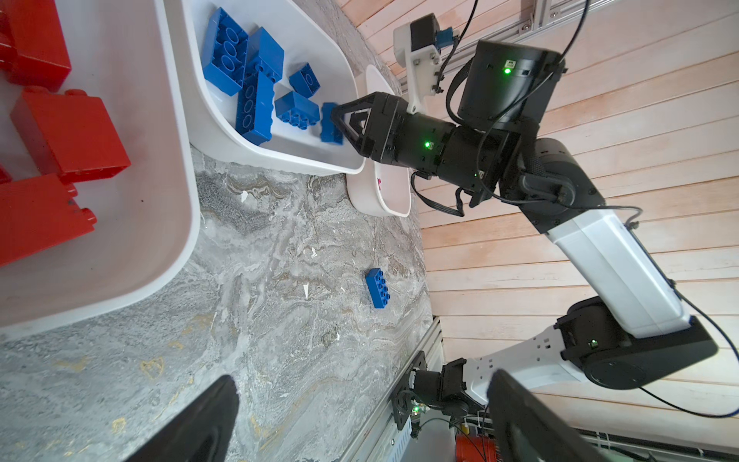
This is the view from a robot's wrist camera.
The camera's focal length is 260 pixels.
Is the red bricks at [72, 131] right of the gripper or left of it? Answer in a sentence.
The side of the gripper that the red bricks at [72, 131] is on is the left.

How far must the jaws travel forward to reach the level of the red bricks at [72, 131]? Use metres. Answer in a sentence.
Along where the gripper points, the separation between its tips and the red bricks at [72, 131] is 0.093 m.

How far above or below the gripper's pointing line does the red bricks at [72, 131] sit in the in-hand camera? Use metres. Answer in a sentence.
In the gripper frame, the vertical correction needed to align with the red bricks at [72, 131] is 0.073 m up.

